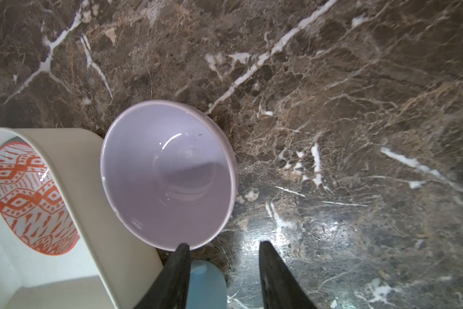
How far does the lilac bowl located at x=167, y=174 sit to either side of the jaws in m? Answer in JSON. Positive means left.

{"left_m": 0.060}

